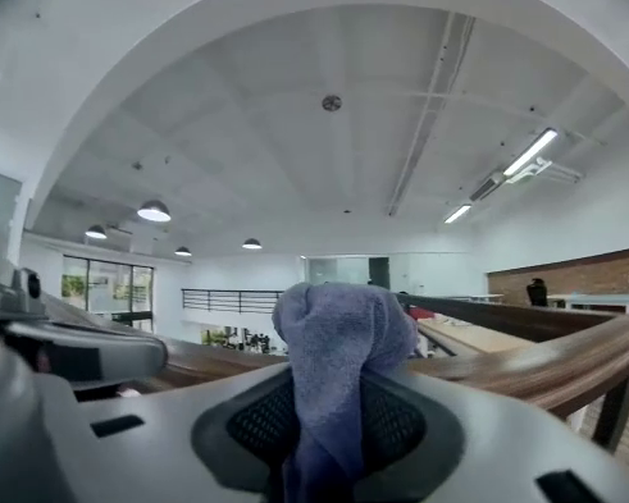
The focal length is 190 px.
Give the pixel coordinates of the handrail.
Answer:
[530, 364]

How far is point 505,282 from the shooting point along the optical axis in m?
3.862

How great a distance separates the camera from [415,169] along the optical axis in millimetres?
3588

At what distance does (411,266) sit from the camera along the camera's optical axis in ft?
19.145

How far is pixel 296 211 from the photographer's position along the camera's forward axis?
22.227 ft

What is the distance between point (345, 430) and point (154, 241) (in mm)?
7053

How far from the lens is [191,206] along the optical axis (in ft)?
18.266

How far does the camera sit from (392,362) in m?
0.139

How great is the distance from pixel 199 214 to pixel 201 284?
10.394 feet

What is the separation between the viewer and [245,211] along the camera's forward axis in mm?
6391

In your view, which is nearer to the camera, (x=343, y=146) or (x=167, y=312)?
(x=343, y=146)

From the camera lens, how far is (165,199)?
494.8 centimetres

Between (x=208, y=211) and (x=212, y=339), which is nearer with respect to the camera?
(x=208, y=211)

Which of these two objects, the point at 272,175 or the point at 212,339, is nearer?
the point at 272,175

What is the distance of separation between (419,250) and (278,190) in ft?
15.553

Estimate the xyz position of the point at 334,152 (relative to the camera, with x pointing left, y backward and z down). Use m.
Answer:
(-0.389, -3.666, -1.978)

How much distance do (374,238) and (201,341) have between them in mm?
9271

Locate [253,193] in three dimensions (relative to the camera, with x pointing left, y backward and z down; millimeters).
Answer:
(1724, -5273, -1626)

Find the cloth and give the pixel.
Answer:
(346, 343)
